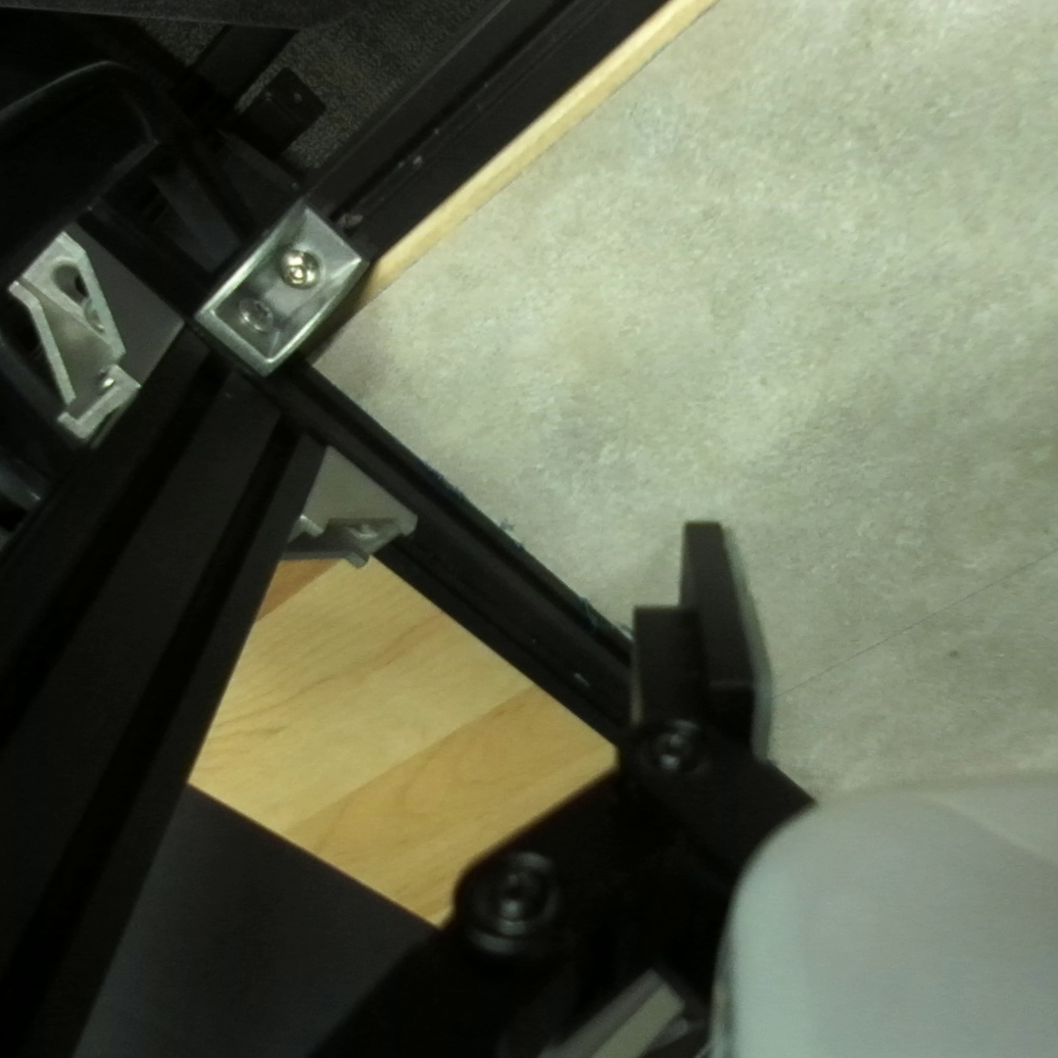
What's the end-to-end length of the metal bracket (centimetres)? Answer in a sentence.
The longest measurement of the metal bracket is around 3.5 cm.
